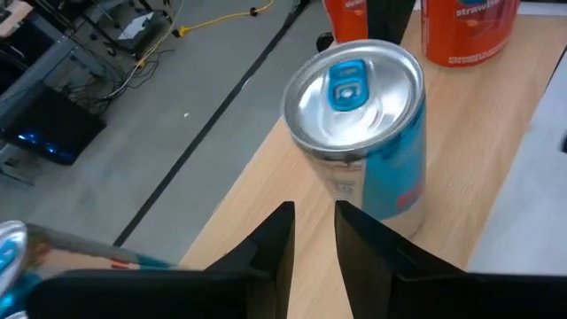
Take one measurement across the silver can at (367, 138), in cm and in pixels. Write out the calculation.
True size ≈ 4.8 cm
Edge pixels: (293, 138), (424, 138)
Size in pixels = 424 − 293 = 131 px
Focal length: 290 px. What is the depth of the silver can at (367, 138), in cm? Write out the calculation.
Distance = focal length × true size ÷ size in pixels = 290 × 4.8 ÷ 131 = 10.6 cm
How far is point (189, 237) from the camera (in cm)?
150.2
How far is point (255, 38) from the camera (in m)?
2.158
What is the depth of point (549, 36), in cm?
22.4
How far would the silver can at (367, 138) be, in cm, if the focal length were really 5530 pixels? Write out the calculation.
Distance = focal length × true size ÷ size in pixels = 5530 × 4.8 ÷ 131 = 202.6 cm
